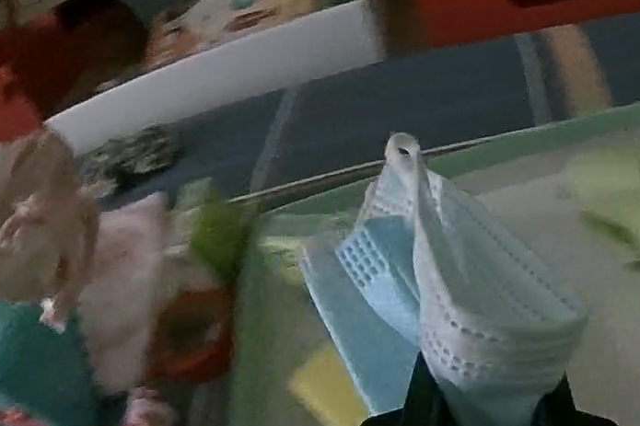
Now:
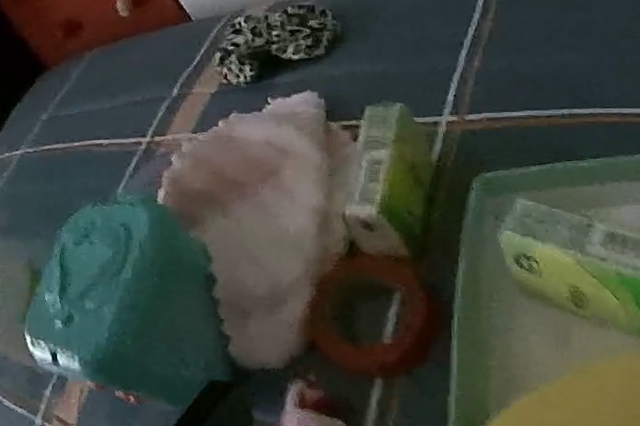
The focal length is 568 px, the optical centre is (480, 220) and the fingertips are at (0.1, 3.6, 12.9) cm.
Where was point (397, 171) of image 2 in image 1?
[206, 223]
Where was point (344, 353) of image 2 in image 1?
[177, 365]
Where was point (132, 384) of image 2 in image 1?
[18, 395]
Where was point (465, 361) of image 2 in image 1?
[251, 346]
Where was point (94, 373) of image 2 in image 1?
out of view
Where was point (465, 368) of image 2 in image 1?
[252, 351]
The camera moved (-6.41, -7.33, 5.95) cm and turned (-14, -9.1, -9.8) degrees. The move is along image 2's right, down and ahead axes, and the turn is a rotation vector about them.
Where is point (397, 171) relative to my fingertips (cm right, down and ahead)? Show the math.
Same point in image 1: (206, 223)
Lens distortion: significant, but it mostly cancels in the depth
With the camera's turn undone = (206, 223) rotated by (14, 9.1, 9.8) degrees = (317, 47)
Shift in y = 47 − 171 = -124 px
Pixels from centre = 47 − 220 = -173 px
Depth = (focal length × move down − pixels from centre × move ahead) ÷ shift = (568 × (-7.33) − (-173) × 5.95) ÷ (-124) = (-4163.44 − (-1029.35)) ÷ (-124) = -3134.09 ÷ (-124) = 25.3 cm
Right of the camera = (x − centre x) × depth ÷ focal length = (397 − 480) × 25.3 ÷ 568 = -3.7 cm
Down from the camera = (y − centre y) × depth ÷ focal length = (171 − 220) × 25.3 ÷ 568 = -2.2 cm
Offset = (right, down, depth) − fingertips = (-3.7, -2.2, 25.3) − (0.1, 3.6, 12.9) = (-3.8, -5.8, 12.4) cm
Between the fingers? no
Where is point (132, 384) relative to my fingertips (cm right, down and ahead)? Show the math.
Same point in image 1: (18, 395)
Lens distortion: significant, but it mostly cancels in the depth
With the camera's turn undone = (18, 395) rotated by (14, 9.1, 9.8) degrees = (152, 178)
Shift in y = 178 − 384 = -206 px
Pixels from centre = 178 − 220 = -42 px
Depth = (focal length × move down − pixels from centre × move ahead) ÷ shift = (568 × (-7.33) − (-42) × 5.95) ÷ (-206) = (-4163.44 − (-249.9)) ÷ (-206) = -3913.54 ÷ (-206) = 19.0 cm
Right of the camera ≈ -14.0 cm
Down from the camera ≈ 6.6 cm
Offset = (right, down, depth) − fingertips = (-14.0, 6.6, 19.0) − (0.1, 3.6, 12.9) = (-14.1, 3.0, 6.1) cm
Between the fingers? no
